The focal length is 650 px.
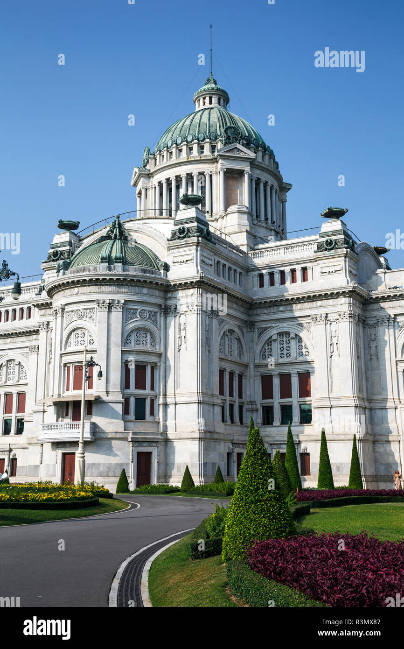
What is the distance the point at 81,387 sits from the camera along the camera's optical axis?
5375cm

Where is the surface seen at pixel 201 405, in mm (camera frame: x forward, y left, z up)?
(52781, 19, -6620)

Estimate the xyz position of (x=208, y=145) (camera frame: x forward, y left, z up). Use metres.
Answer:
(76.88, -0.81, 21.26)

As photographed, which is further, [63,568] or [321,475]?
[321,475]

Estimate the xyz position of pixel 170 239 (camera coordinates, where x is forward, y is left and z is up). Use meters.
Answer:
(57.84, 2.86, 7.63)

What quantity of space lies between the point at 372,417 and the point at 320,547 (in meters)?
46.7

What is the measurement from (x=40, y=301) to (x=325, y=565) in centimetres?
5510

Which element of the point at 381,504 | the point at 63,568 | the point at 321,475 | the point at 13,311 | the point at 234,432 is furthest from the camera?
the point at 13,311

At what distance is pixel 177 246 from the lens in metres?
56.8

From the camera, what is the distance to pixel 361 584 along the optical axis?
1076 cm

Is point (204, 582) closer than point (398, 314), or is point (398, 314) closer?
point (204, 582)

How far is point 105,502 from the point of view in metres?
36.7

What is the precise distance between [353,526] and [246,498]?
863 cm

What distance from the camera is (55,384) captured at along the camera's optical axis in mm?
55688

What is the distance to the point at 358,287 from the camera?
5675 centimetres

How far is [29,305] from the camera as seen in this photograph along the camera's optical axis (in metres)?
71.2

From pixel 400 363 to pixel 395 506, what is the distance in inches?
1042

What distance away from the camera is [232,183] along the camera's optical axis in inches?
2938

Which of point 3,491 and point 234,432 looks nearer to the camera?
point 3,491

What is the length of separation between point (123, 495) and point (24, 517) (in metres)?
18.4

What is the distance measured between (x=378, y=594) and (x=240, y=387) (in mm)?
50944

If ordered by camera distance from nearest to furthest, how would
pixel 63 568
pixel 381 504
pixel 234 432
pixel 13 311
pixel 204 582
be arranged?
pixel 204 582 < pixel 63 568 < pixel 381 504 < pixel 234 432 < pixel 13 311

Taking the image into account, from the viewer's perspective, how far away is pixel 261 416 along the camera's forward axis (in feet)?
201
